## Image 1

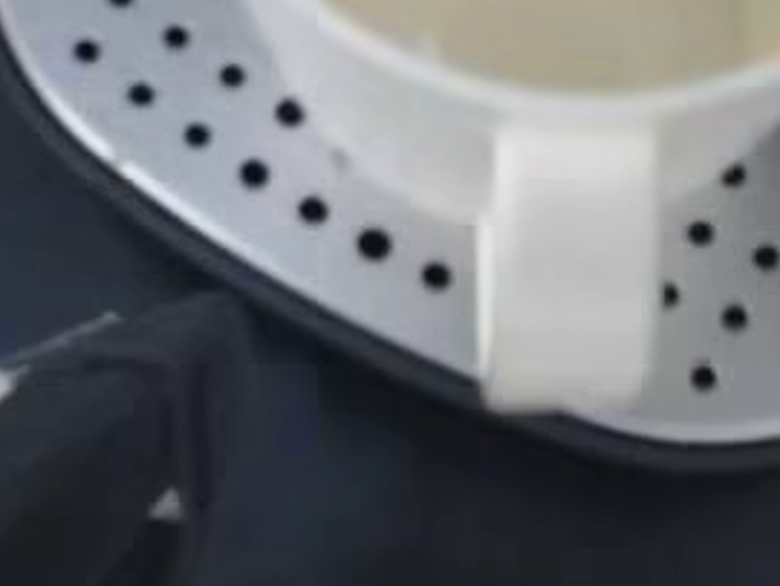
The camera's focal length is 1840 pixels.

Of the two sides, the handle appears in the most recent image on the right.
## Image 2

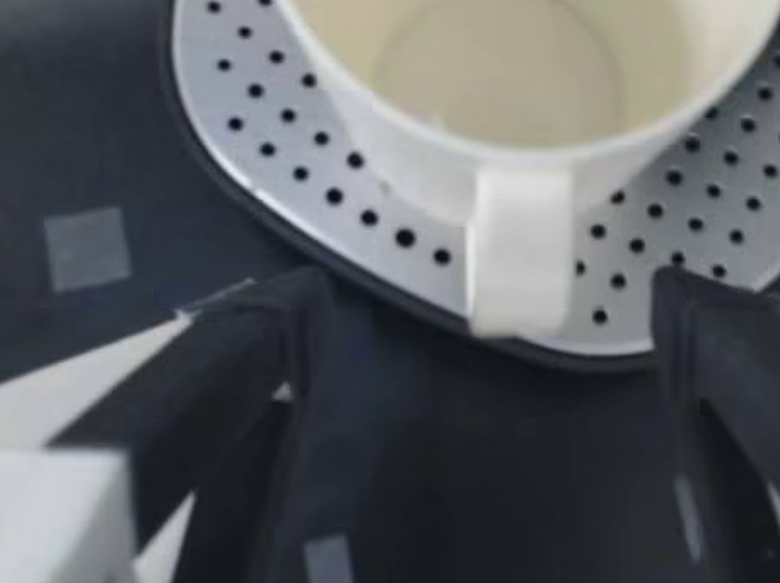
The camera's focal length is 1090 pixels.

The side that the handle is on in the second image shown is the right.
